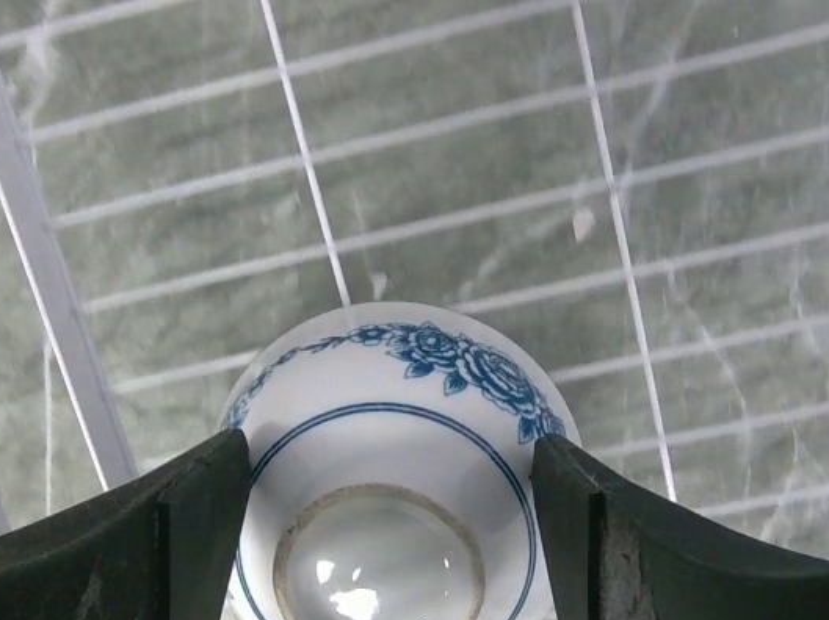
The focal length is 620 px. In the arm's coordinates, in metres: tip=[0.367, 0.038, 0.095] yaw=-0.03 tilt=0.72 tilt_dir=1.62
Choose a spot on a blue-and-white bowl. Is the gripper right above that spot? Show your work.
Blue-and-white bowl: at (387, 533)
Going straight down, the gripper lands at: (401, 440)
Error right in the picture ≈ -0.001 m
Error up in the picture ≈ -0.018 m
Picture right, in the arm's axes = (cos(yaw), sin(yaw)) = (cos(-0.03), sin(-0.03)) = (1.000, -0.030)
Picture up, in the arm's axes = (-sin(yaw), cos(yaw)) = (0.030, 1.000)
Move = error right × picture right + error up × picture up = -0.001 × (1.000, -0.030) + (-0.018) × (0.030, 1.000) = (-0.002, -0.018) m
Target = tip + move = (0.367, 0.038) + (-0.002, -0.018) = (0.365, 0.020) m
Distance to move = √((-0.002)² + (-0.018)²) = 0.018 m
Lined up (within 0.02 m)? 0.018 < 0.02, so yes
